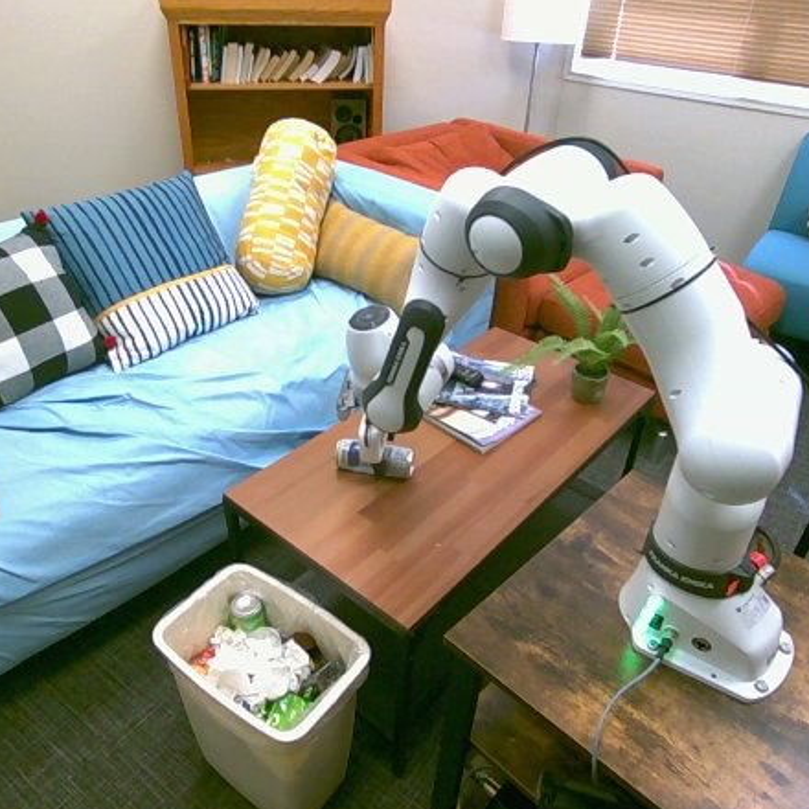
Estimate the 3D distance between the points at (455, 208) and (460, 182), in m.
0.03
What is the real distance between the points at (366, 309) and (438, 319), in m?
0.22
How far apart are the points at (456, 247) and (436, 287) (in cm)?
6.7
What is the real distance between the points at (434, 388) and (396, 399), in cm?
7.4
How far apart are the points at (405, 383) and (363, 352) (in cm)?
12.6
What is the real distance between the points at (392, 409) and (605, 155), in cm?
45.1
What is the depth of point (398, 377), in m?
1.05
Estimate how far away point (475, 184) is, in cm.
87.5
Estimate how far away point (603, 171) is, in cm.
81.7
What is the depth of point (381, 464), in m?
1.33
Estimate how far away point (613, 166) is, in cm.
83.0
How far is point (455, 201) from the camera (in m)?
0.89
